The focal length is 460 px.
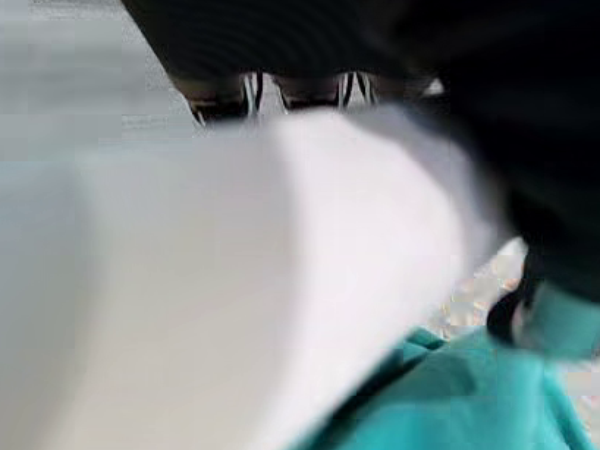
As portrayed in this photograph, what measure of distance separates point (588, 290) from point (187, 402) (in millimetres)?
54

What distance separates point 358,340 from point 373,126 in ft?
0.097

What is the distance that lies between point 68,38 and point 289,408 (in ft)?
2.151

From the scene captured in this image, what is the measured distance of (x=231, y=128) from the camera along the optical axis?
59mm

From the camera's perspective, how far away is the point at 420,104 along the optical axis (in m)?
0.068

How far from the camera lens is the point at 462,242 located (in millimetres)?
68

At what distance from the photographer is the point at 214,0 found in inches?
2.95

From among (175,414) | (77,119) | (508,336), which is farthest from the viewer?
(77,119)

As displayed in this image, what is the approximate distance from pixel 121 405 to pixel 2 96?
22.94 inches

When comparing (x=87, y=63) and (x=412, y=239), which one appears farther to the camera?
(x=87, y=63)

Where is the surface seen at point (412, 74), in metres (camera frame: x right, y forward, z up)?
(0.021, 0.083, 0.027)

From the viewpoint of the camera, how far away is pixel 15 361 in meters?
0.048

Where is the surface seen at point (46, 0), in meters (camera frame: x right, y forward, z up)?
(-0.294, 0.614, 0.262)

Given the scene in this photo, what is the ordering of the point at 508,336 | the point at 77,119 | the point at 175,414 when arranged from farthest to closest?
the point at 77,119 > the point at 508,336 > the point at 175,414

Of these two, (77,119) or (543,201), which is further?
(77,119)

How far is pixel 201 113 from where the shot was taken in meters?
0.115

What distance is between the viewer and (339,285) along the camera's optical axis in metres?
0.060

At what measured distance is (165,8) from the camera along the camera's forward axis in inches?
3.09

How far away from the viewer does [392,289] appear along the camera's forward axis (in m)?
0.063

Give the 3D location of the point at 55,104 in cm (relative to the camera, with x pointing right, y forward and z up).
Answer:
(-26.5, 56.4, 13.0)

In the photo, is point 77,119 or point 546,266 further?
point 77,119

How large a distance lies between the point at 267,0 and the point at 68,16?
646mm
